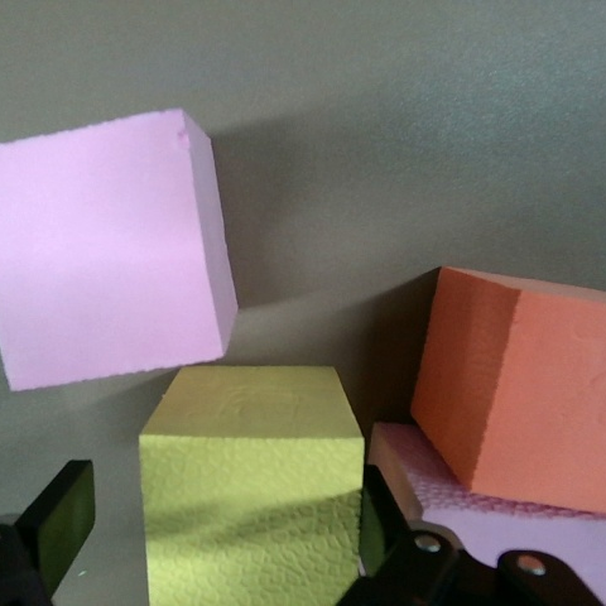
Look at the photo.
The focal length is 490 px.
### Relative to the hand, does the pink block at x=92, y=246 fall on the left or right?
left

### how far is the orange block at x=534, y=393 off the gripper line vertically in the hand cam
A rough figure will do.
up by 4 centimetres

### How far back from the lens is the yellow block at x=253, y=485? A rough figure will do.
about 13 centimetres

### So is the orange block at x=534, y=393 left of the fingers, or right of them?
right

### Must the end effector translate rightward to align with the yellow block at x=253, y=485?
yes

